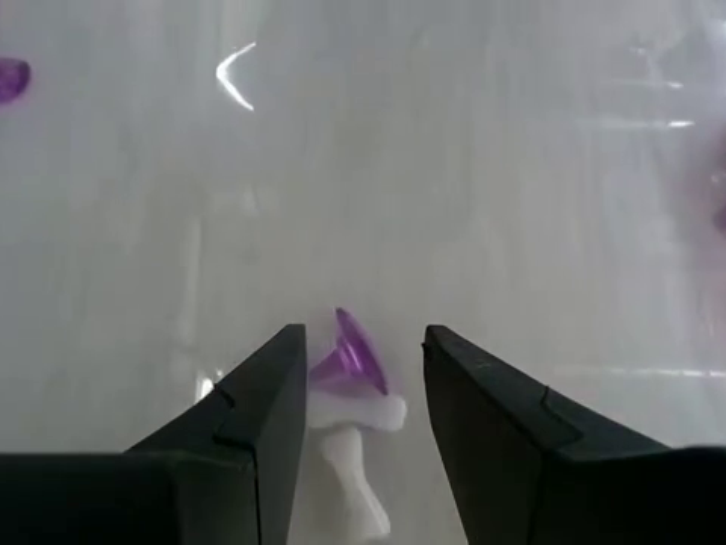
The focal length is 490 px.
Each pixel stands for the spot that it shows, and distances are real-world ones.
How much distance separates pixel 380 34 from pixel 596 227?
3.55 inches

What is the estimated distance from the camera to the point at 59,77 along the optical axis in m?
0.136

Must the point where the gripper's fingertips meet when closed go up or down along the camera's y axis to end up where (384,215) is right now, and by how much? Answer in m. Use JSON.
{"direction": "up", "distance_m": 0.034}

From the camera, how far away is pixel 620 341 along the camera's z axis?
14.1cm

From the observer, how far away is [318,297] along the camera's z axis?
13.0cm

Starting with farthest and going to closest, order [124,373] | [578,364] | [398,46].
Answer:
[398,46]
[578,364]
[124,373]

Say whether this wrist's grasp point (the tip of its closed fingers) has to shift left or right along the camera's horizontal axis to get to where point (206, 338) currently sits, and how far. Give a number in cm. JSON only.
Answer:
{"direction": "left", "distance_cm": 4.3}

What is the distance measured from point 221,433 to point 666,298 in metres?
0.137

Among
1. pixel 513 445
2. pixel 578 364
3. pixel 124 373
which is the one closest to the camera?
pixel 513 445

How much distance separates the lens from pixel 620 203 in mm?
154

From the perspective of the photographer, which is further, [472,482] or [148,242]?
[148,242]

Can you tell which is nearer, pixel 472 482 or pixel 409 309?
pixel 472 482

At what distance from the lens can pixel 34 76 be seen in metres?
0.135

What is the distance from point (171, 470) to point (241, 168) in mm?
114

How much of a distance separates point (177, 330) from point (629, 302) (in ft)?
0.411

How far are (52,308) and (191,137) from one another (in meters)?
0.059

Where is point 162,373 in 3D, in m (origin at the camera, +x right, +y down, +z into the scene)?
(-0.049, 0.025, 0.118)

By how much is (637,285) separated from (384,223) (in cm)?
7.6

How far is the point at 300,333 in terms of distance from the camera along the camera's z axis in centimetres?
10.0

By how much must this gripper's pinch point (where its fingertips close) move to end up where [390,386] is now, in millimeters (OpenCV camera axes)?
(4, 11, 17)

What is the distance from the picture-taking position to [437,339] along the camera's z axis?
0.099 meters

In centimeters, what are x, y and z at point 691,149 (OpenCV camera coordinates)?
(10.6, -4.0, 16.5)

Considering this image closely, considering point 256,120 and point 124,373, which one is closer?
point 124,373

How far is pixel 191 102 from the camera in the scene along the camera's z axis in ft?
0.461

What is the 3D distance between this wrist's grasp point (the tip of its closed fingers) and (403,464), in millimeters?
32

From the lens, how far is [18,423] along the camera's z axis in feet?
0.360

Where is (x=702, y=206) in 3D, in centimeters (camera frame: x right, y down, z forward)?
(10.5, -2.0, 15.9)
